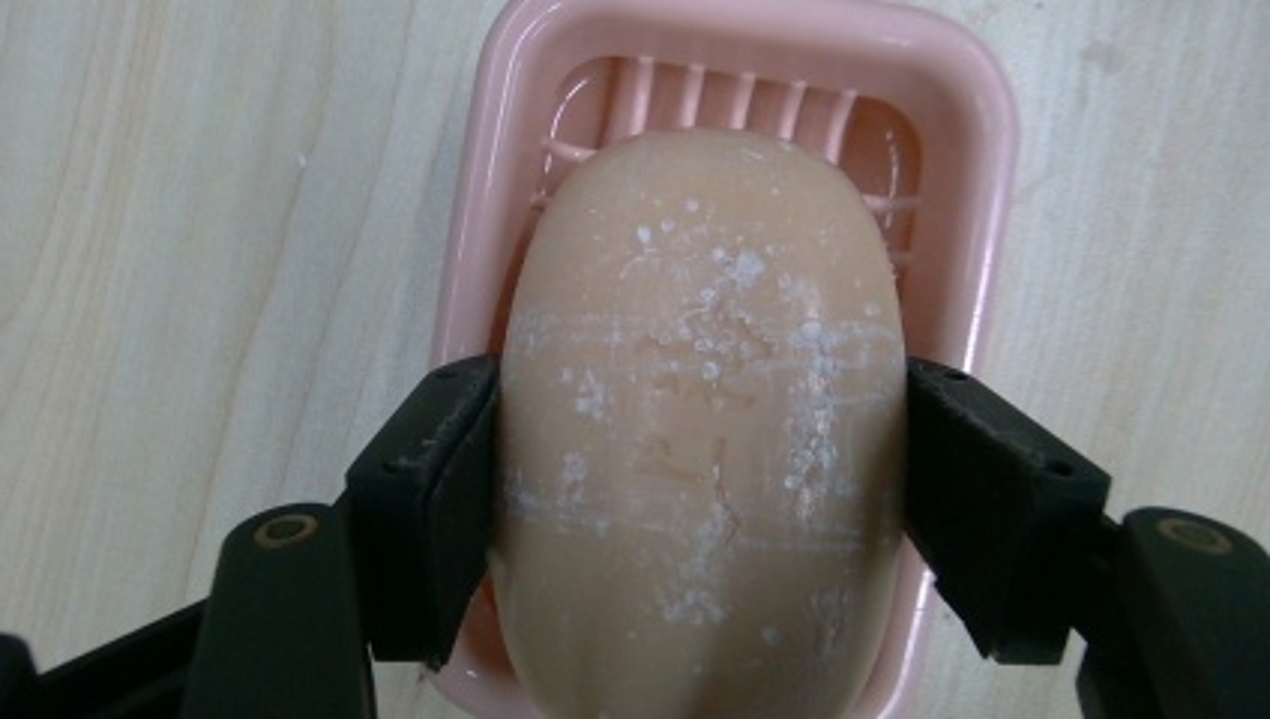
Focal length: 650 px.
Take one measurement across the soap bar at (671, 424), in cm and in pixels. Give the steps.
True size ≈ 5.1 cm
Opposite edges: (500, 418), (904, 433)
Size in the image = sqrt((904 - 500)^2 + (433 - 418)^2) = 404 px
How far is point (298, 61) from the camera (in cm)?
13.1
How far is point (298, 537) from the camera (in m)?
0.064
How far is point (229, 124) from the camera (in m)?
0.131
